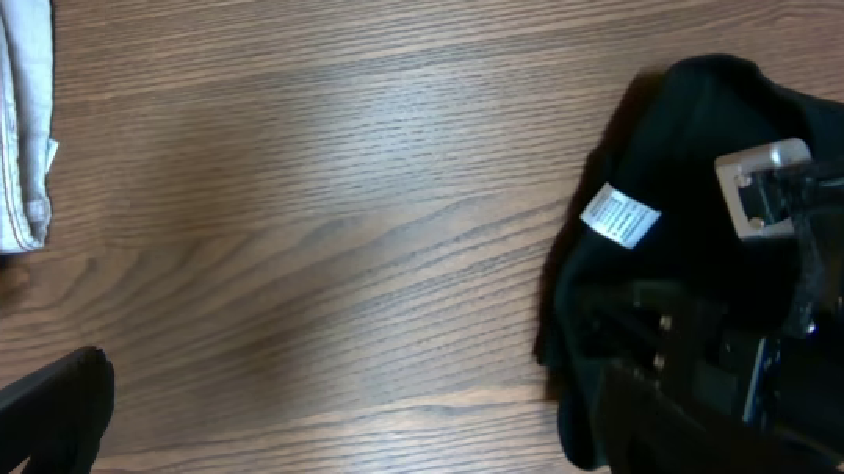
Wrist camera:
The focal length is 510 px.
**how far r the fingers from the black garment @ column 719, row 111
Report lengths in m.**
0.317 m

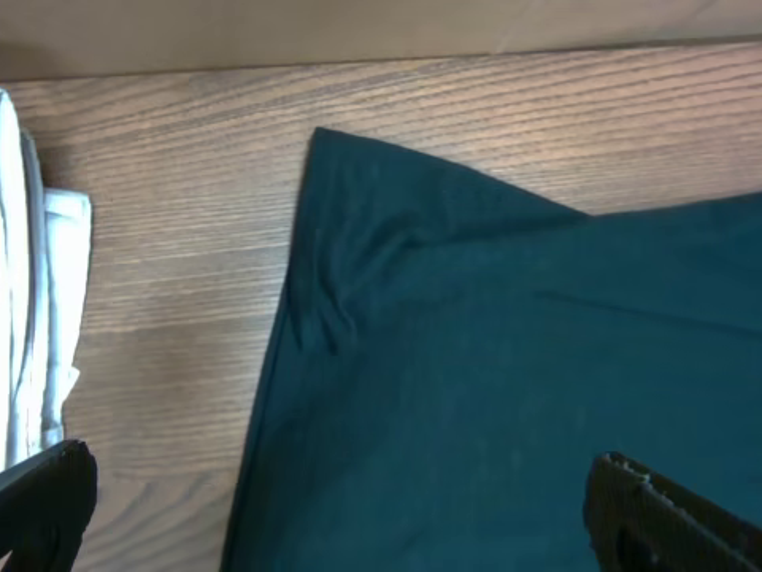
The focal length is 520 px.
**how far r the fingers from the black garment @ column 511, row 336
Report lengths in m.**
0.265 m

